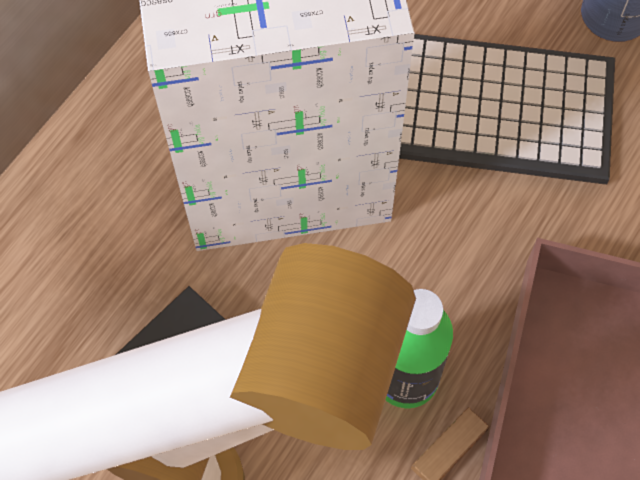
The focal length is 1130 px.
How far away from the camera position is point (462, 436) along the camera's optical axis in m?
0.916

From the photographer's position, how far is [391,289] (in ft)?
1.538

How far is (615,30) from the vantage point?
3.489 feet

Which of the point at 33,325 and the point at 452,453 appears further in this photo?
the point at 33,325

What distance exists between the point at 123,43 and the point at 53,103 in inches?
6.52

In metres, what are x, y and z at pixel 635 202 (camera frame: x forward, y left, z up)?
(1.016, -0.283, 0.034)

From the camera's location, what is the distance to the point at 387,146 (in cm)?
87.8

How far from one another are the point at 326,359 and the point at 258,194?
47.8 cm

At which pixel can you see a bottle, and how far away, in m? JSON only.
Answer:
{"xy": [421, 353], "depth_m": 0.826}

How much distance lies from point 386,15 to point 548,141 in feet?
1.077

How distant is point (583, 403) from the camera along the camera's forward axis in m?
0.939

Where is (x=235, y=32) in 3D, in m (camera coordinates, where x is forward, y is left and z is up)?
(0.739, 0.055, 0.136)

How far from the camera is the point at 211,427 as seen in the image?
0.480 metres

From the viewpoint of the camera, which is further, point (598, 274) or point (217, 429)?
point (598, 274)

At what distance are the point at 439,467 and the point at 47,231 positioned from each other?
1.317ft

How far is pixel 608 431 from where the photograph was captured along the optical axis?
0.929 meters

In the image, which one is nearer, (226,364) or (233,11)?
(226,364)

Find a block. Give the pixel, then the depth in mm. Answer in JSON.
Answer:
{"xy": [450, 446], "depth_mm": 912}

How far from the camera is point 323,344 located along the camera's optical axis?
0.451m
